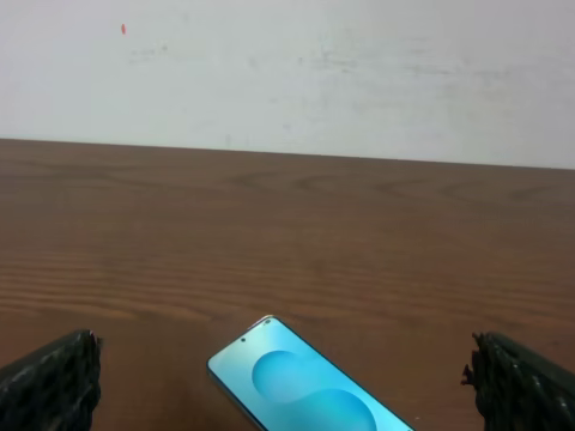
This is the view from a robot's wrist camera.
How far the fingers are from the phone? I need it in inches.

roughly 7.3 inches

